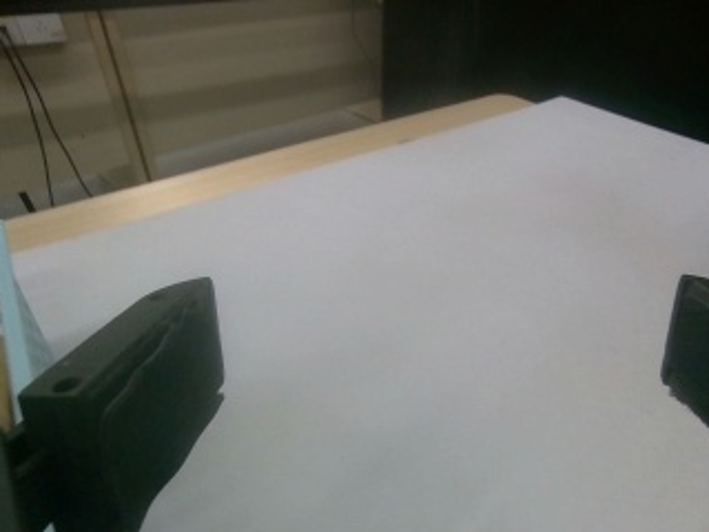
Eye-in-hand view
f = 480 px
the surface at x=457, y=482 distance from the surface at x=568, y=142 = 0.42 meters.
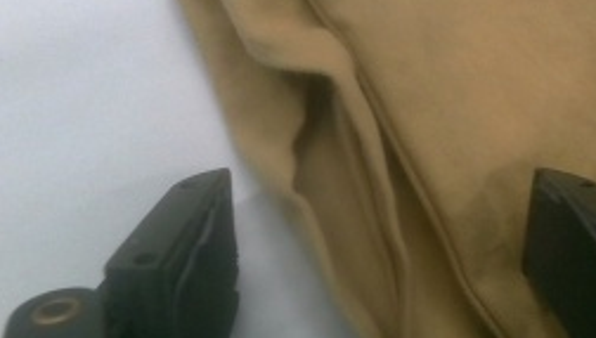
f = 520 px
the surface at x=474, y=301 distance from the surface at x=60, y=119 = 0.10 meters.
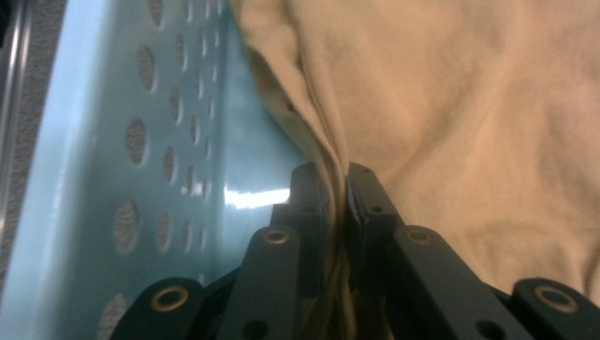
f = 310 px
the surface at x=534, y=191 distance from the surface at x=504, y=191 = 0.01 meters.
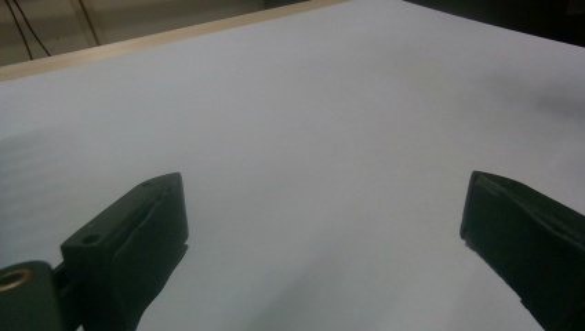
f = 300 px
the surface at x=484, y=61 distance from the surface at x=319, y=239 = 0.35 meters.
